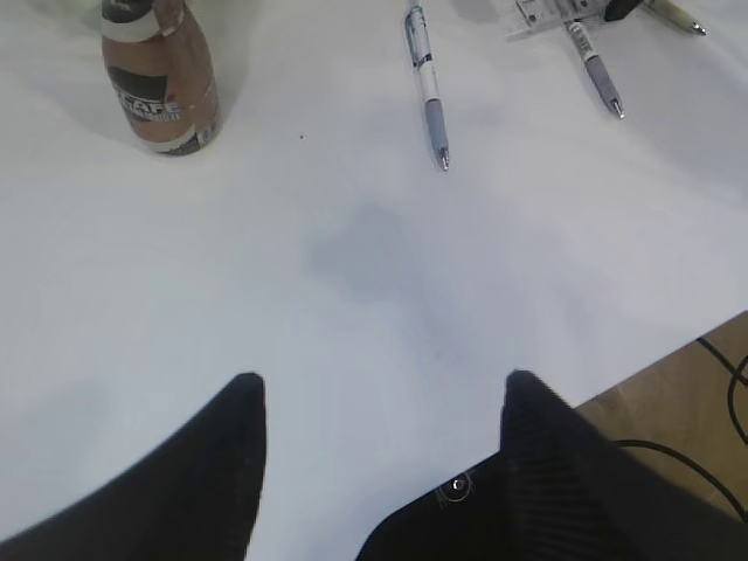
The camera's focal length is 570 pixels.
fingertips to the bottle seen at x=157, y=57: 252 millimetres
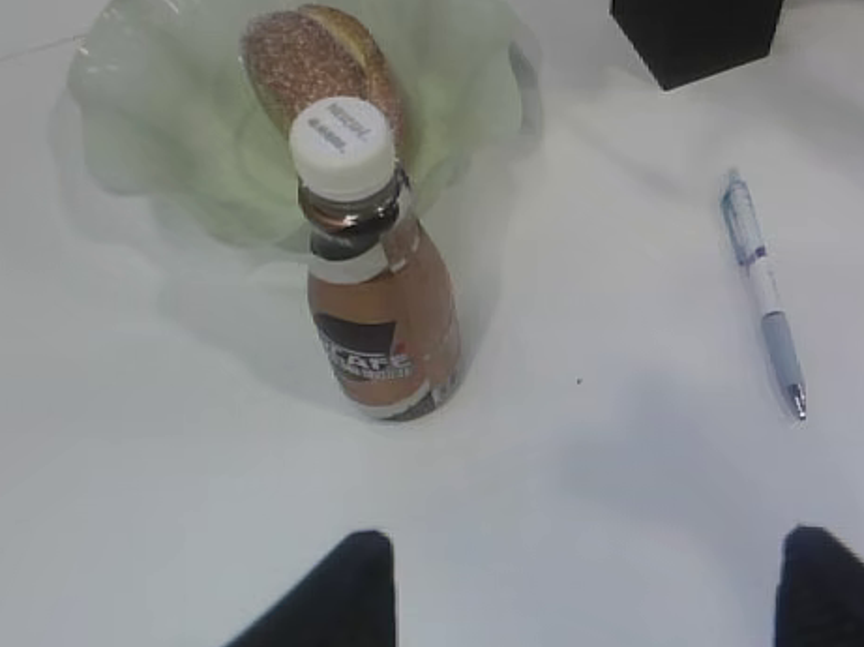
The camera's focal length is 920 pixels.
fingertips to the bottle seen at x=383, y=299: 239 millimetres
